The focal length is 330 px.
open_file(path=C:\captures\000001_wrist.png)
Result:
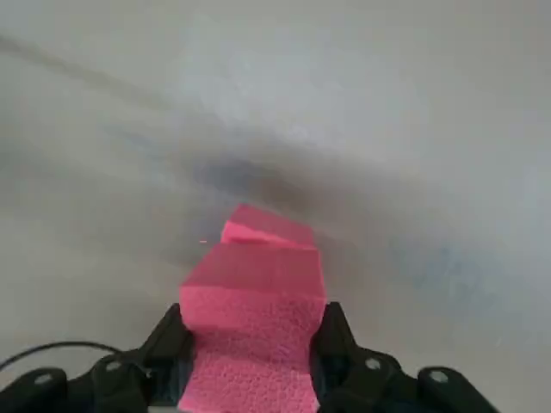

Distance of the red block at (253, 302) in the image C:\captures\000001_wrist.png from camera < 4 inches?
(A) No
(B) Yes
A
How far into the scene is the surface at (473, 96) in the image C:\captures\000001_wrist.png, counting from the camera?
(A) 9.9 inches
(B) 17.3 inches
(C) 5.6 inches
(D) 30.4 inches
A
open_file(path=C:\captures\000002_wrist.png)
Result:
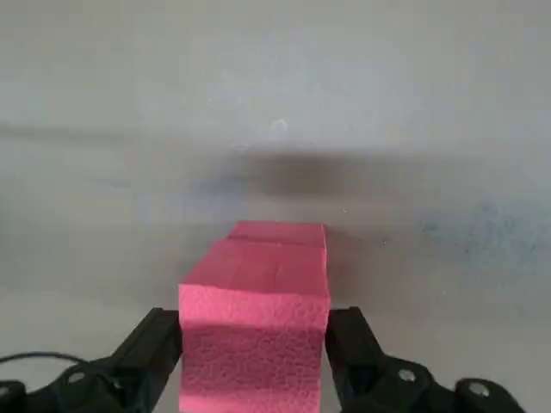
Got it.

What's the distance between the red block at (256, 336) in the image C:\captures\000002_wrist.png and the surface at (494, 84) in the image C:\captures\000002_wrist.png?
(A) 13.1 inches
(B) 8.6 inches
B
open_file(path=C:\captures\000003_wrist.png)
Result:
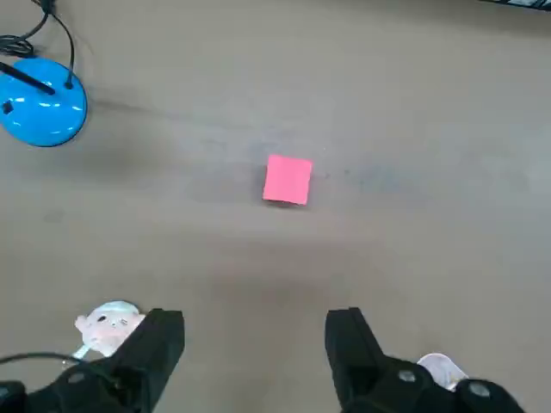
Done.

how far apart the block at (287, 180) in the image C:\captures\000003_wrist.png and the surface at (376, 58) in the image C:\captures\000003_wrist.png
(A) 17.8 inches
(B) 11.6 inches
B
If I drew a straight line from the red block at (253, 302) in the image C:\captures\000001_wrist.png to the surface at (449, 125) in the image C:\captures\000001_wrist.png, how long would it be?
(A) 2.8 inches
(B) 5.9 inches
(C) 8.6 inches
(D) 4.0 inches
C
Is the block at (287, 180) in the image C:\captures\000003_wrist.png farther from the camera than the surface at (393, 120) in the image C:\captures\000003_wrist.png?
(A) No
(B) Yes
A
